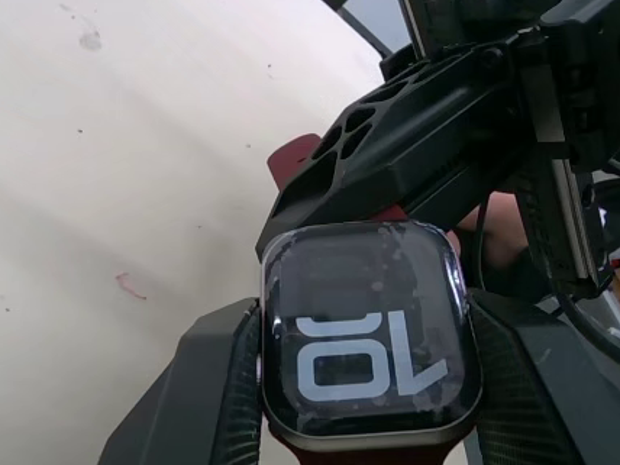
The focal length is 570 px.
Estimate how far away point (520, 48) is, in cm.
12.1
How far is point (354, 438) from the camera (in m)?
0.080
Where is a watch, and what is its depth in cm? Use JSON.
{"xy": [370, 352], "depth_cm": 8.6}
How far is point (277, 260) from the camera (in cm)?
9.8
